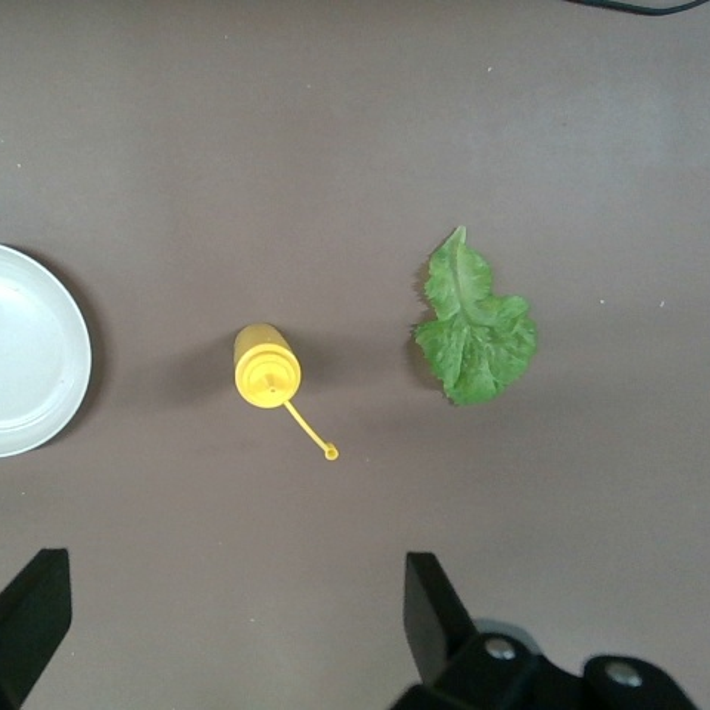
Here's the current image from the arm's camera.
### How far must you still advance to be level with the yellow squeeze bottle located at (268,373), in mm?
243 millimetres

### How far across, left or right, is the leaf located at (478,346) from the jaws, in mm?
207 millimetres right

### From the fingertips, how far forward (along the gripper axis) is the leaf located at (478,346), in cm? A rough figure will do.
39 centimetres

